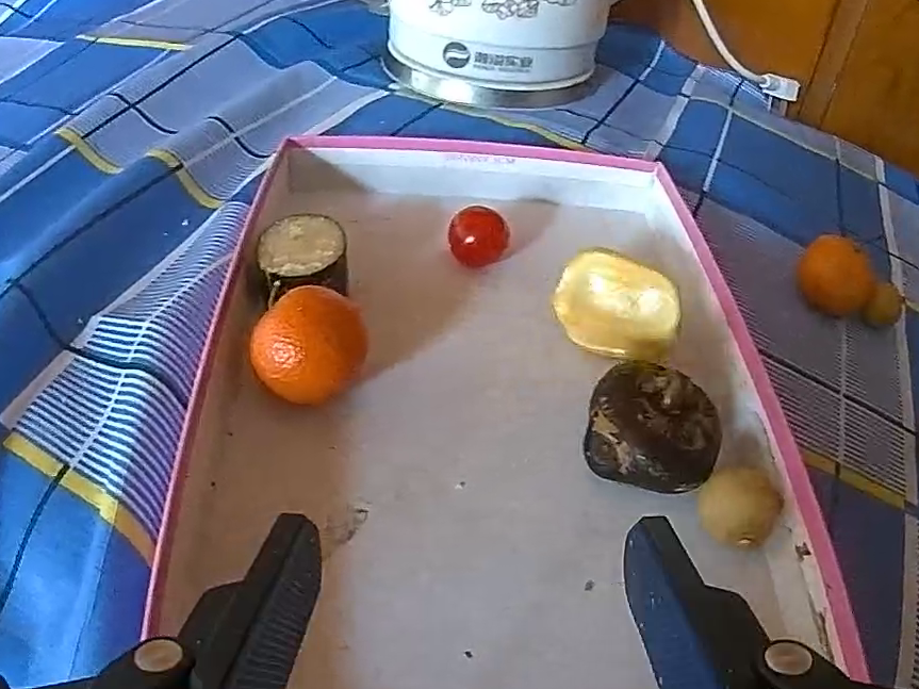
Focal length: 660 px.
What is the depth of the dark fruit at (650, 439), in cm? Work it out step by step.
Actual span ~ 4.1 cm
Edge pixels: (639, 486), (669, 367)
Apparent span = sqrt((669 - 639)**2 + (486 - 367)**2) = 123 px
Distance = focal length * actual span / apparent span = 660 * 4.1 / 123 = 22.0 cm
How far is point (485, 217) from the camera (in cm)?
27.1
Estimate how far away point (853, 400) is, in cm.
26.3
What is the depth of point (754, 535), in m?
0.187
